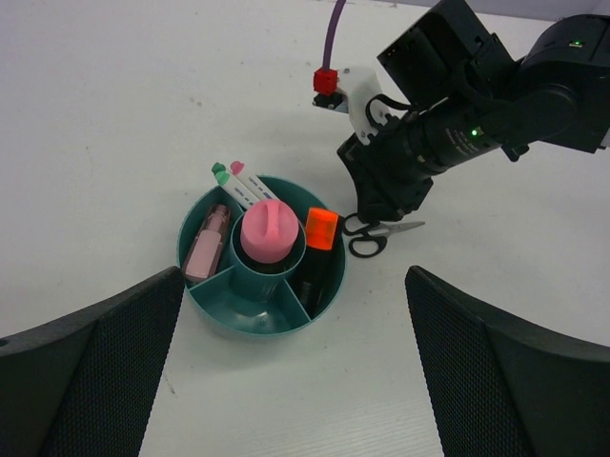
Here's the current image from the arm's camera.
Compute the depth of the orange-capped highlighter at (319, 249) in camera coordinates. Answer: Roughly 33 centimetres.
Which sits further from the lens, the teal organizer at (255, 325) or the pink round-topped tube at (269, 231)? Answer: My answer is the teal organizer.
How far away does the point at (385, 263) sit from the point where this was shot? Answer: Roughly 45 centimetres from the viewpoint.
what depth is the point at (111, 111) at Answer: It's roughly 45 centimetres from the lens.
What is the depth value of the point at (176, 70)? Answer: The camera is 49 centimetres from the point at (176, 70).
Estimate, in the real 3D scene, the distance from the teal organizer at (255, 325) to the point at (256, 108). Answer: My estimate is 29 centimetres.
